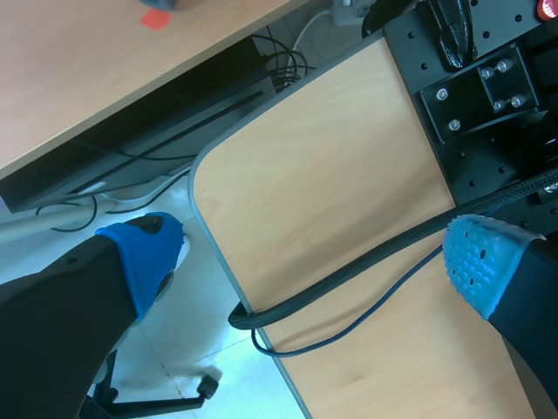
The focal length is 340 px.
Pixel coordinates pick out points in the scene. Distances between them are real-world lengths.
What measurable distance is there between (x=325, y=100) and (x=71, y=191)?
523mm

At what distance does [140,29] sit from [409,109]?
0.906ft

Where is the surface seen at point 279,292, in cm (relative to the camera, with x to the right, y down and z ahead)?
(-0.2, 8.2, 36.6)

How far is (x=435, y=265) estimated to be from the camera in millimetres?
353

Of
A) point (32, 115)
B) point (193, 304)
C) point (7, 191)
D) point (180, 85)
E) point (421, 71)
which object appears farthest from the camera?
point (193, 304)

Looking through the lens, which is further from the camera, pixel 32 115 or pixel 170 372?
pixel 170 372

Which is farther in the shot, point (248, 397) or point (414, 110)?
point (248, 397)

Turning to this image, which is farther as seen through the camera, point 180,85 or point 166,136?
point 166,136

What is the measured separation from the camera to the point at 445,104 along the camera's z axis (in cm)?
31.1

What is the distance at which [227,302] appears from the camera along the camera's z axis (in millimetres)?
1187

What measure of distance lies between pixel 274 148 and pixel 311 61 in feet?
2.765

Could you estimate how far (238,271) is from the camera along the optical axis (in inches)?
14.38

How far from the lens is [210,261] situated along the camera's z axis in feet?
3.811

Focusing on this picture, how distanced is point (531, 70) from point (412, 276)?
206 mm

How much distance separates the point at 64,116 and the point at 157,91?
5.67 inches

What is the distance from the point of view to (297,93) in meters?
0.327

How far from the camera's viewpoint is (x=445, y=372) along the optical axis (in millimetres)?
375

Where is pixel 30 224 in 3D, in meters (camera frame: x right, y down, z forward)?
(-0.599, 0.020, 0.807)

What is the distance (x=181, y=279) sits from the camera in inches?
46.36

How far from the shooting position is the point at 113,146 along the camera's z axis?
51.7 cm

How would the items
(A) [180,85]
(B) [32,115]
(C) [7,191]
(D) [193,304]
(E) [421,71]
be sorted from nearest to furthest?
(E) [421,71] → (B) [32,115] → (A) [180,85] → (C) [7,191] → (D) [193,304]

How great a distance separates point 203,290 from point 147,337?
0.282 m

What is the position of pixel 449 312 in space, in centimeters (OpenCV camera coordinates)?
(17.8, 10.3, 36.2)
